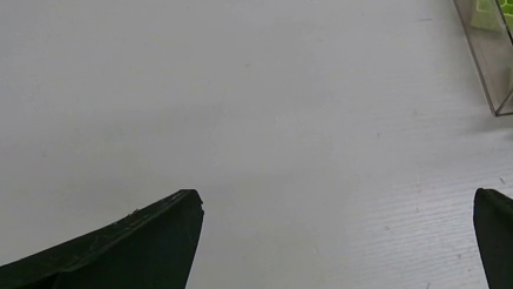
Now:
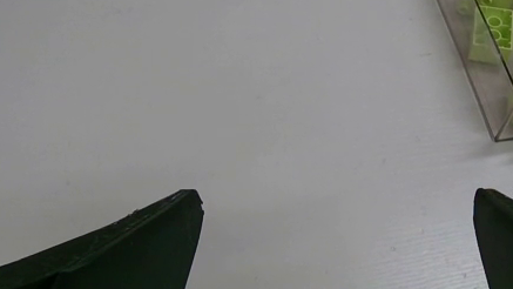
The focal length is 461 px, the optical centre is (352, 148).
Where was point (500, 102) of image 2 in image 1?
[503, 73]
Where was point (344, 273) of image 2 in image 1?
[335, 253]
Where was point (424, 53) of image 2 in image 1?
[423, 18]
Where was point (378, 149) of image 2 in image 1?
[373, 122]
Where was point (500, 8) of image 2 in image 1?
out of view
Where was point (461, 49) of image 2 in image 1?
[463, 15]
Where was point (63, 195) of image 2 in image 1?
[40, 168]
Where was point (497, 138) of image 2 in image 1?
[497, 112]
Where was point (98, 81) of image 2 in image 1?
[73, 44]
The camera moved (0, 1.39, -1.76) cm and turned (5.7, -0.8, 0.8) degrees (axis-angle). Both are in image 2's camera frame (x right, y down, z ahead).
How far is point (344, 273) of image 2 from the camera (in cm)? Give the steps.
In image 1: (335, 253)
Lens distortion: small
With the camera's turn undone = (335, 253) rotated by (-5.7, 0.8, -0.8) degrees = (343, 303)
Parallax in y = 303 - 273 = 30 px
Pixels from centre = 303 - 148 = 155 px
Depth = (focal length * move down - pixels from centre * move ahead) / parallax = (461 * 1.39 - 155 * (-1.76)) / 30 = (640.79 - (-272.8)) / 30 = 913.59 / 30 = 30.5 cm
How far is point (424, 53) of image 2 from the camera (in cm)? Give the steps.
In image 1: (423, 18)
Lens distortion: small
With the camera's turn undone = (423, 18) rotated by (-5.7, 0.8, -0.8) degrees = (426, 65)
Parallax in y = 65 - 53 = 12 px
Pixels from centre = 65 - 148 = -83 px
Depth = (focal length * move down - pixels from centre * move ahead) / parallax = (461 * 1.39 - (-83) * (-1.76)) / 12 = (640.79 - 146.08) / 12 = 494.71 / 12 = 41.2 cm
